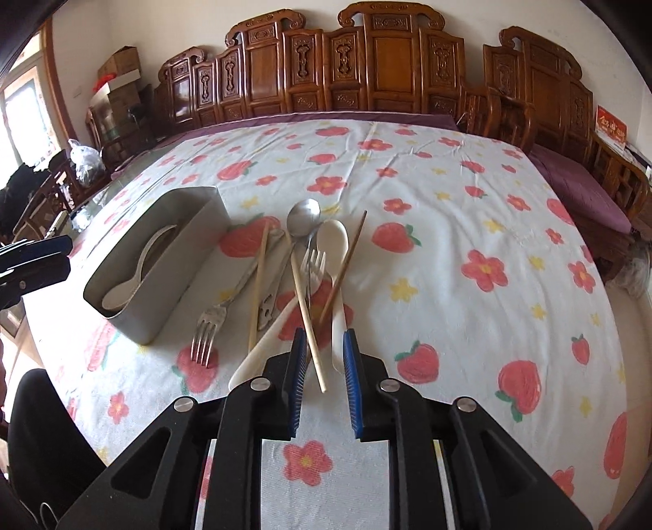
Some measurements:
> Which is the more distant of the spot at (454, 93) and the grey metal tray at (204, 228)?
the spot at (454, 93)
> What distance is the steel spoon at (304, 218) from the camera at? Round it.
approximately 29 cm
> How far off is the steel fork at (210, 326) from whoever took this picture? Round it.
approximately 20 cm
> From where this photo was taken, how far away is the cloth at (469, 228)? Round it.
approximately 27 cm
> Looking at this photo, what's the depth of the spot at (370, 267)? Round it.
approximately 24 cm
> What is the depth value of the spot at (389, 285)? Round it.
approximately 23 cm
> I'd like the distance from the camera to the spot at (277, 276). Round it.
approximately 25 cm
